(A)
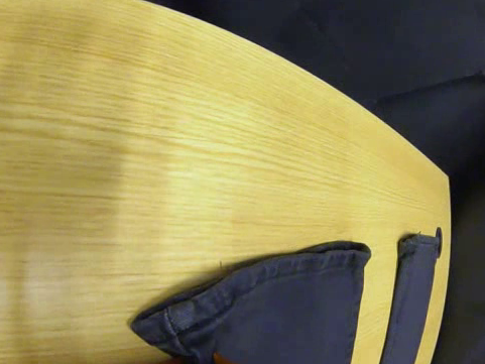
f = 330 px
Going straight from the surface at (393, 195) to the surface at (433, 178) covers 221 millimeters.
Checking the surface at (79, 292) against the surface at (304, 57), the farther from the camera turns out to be the surface at (304, 57).
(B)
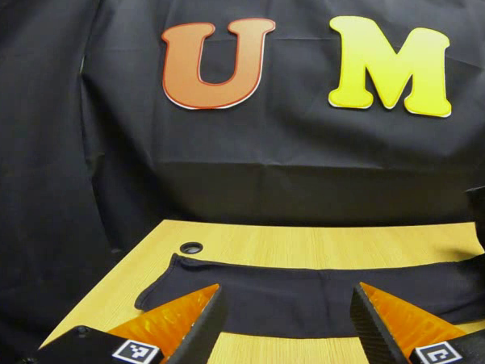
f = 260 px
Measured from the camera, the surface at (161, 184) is 673 millimeters away.
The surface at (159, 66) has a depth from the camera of 604 millimeters.
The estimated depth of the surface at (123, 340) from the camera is 73 millimeters.
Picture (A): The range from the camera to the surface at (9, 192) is 95 millimeters.
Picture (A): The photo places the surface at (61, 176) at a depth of 110 millimeters.
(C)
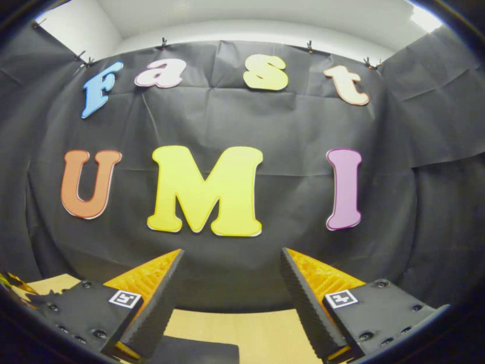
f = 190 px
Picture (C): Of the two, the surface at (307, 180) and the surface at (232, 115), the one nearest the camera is the surface at (307, 180).
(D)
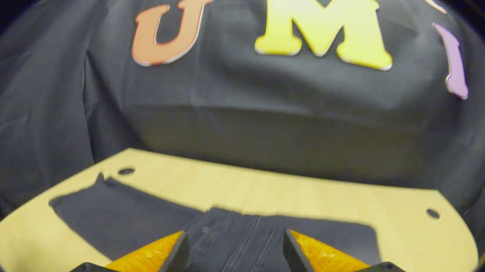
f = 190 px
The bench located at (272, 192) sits 464 millimeters from the camera.
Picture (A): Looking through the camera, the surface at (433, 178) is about 480 millimeters away.
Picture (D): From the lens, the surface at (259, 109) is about 514 millimeters away.
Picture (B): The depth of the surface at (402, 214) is 584 millimeters.
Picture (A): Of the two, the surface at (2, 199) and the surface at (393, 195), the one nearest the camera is the surface at (2, 199).
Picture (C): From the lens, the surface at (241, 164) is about 662 millimeters away.
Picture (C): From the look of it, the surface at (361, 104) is 750 millimeters from the camera.
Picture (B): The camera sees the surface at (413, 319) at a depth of 80 millimeters.
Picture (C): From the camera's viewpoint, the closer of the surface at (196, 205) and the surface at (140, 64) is the surface at (196, 205).
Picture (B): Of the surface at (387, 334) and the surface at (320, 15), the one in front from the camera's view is the surface at (387, 334).
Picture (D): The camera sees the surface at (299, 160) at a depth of 536 millimeters.
